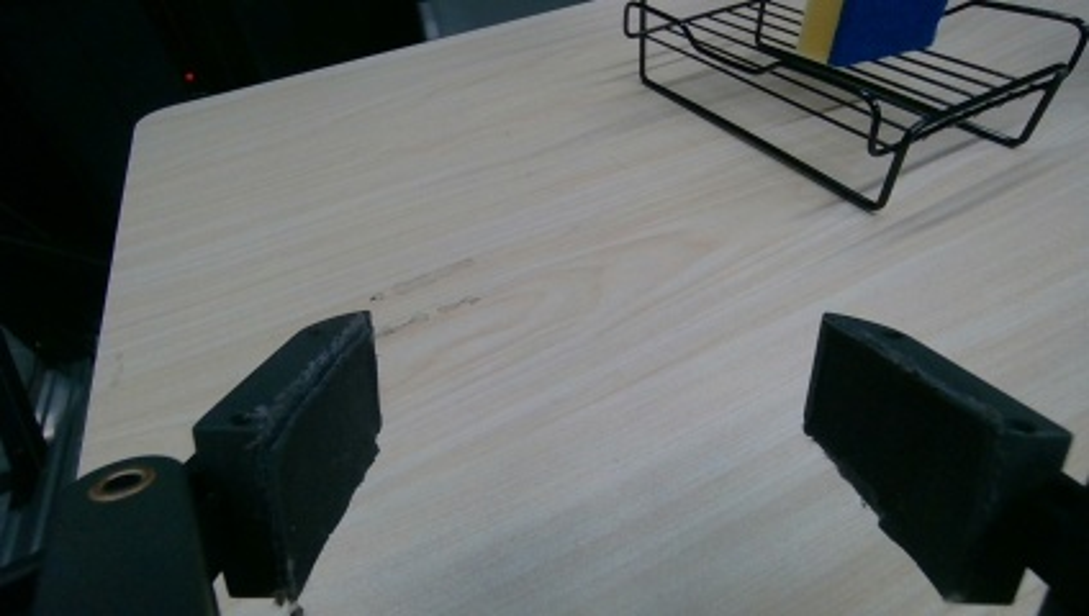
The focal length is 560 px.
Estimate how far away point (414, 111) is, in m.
0.396
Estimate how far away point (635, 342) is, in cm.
22.8
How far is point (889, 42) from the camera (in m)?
0.316
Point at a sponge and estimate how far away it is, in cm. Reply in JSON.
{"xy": [871, 26], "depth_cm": 30.8}
